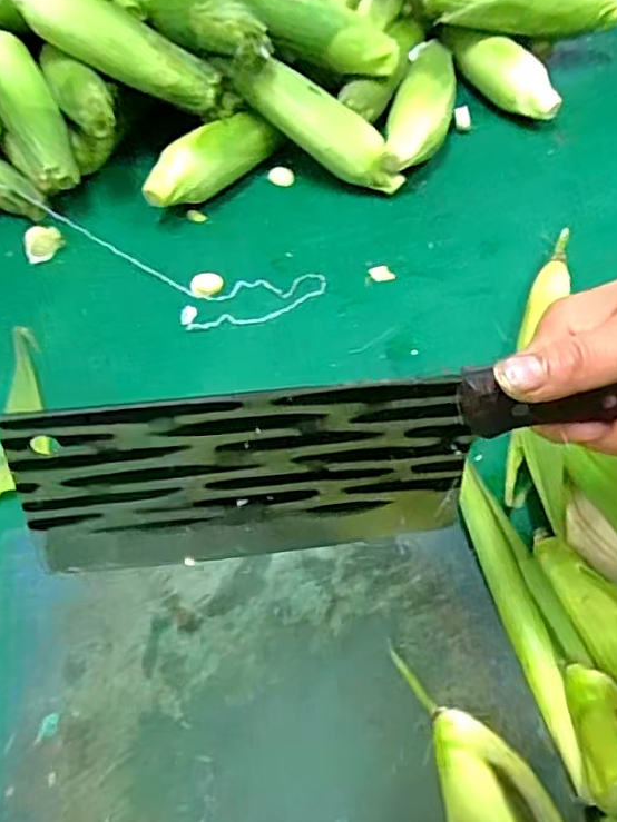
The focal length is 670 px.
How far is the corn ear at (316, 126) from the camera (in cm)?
67.0
